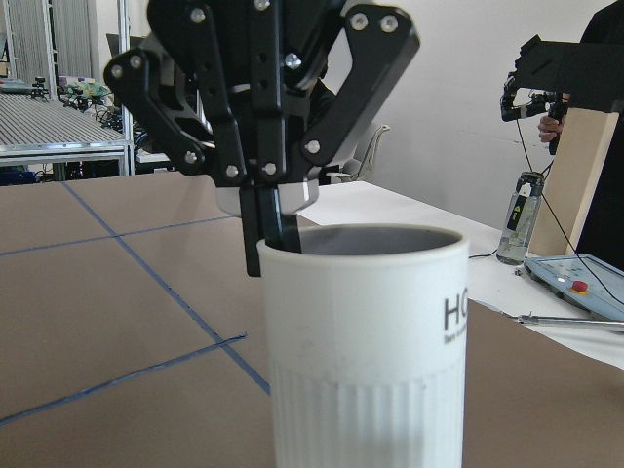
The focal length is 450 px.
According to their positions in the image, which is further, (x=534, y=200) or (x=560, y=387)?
(x=534, y=200)

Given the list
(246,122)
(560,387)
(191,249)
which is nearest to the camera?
(246,122)

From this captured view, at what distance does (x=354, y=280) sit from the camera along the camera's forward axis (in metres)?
0.16

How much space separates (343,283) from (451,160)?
2.84m

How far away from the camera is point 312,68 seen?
0.20 metres

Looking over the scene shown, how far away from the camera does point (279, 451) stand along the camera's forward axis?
0.20 meters

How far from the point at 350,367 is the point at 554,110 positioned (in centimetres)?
127.9

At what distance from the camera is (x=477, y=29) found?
2.55 meters

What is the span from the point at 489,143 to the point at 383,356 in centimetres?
271.8

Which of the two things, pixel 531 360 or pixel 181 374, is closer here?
pixel 181 374

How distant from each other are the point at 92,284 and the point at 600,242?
1435mm

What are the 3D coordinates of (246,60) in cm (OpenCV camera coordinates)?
(-3.1, -7.9, 20.7)

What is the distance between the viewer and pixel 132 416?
17.72 inches

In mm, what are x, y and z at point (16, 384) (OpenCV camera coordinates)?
(-314, 161, 475)

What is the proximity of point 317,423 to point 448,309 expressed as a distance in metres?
0.07

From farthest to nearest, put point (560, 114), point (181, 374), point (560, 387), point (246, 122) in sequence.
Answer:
point (560, 114)
point (560, 387)
point (181, 374)
point (246, 122)

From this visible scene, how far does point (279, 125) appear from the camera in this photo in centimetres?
20.5

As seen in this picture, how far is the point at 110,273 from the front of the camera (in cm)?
71.9

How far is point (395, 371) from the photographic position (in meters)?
0.16

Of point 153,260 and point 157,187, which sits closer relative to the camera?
point 153,260

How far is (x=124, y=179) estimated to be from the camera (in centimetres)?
119.5

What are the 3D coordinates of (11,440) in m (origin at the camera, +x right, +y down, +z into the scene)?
(-0.276, 0.190, 0.409)

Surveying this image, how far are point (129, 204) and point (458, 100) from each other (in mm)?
2252
